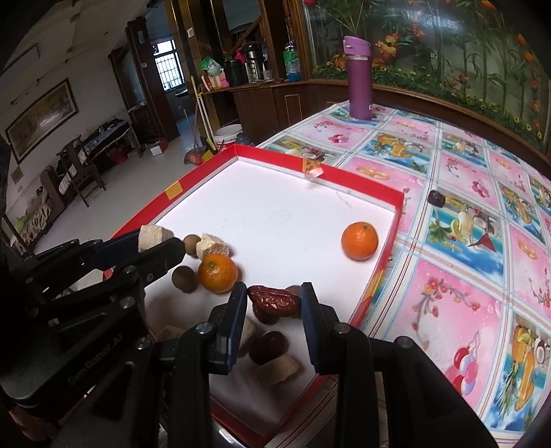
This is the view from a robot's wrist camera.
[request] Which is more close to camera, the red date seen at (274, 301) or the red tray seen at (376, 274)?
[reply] the red date
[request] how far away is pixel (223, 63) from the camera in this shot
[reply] 150.3 cm
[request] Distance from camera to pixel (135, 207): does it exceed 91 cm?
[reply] yes
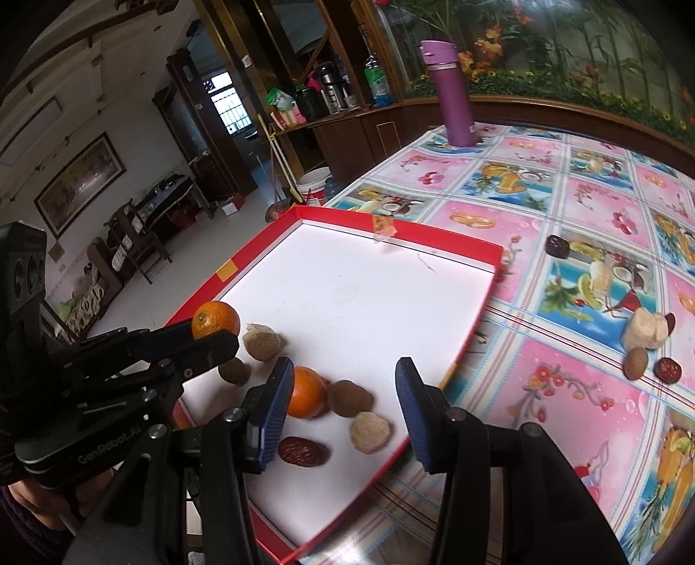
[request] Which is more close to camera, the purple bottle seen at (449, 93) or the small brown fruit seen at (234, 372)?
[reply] the small brown fruit
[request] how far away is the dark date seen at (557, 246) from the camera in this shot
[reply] 18.0 cm
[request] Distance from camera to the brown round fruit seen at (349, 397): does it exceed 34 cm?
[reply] no
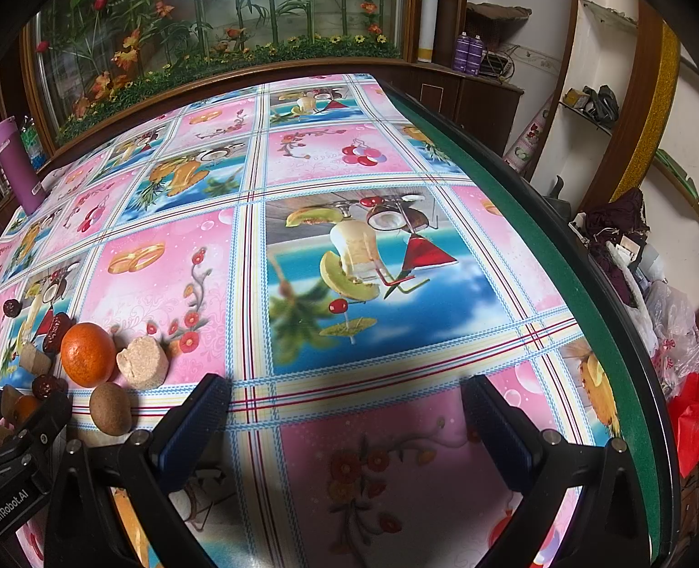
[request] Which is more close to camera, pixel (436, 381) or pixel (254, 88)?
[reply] pixel (436, 381)
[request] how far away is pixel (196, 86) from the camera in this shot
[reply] 77.7 cm
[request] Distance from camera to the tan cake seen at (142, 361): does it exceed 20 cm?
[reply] no
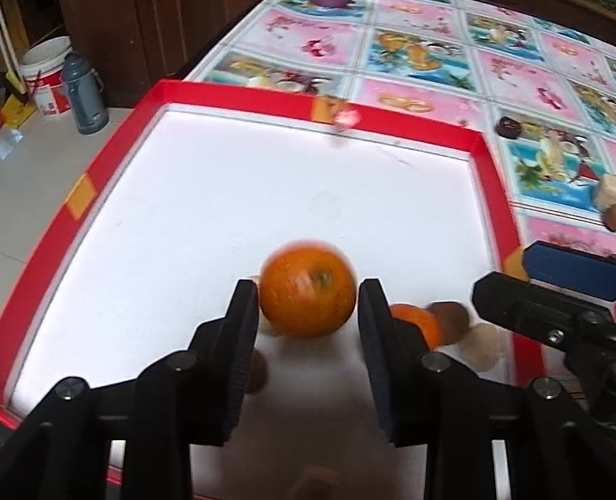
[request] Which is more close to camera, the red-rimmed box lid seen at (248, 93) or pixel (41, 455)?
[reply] pixel (41, 455)
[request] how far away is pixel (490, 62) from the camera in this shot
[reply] 39.7 cm
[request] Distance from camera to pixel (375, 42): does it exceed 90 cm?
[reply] no
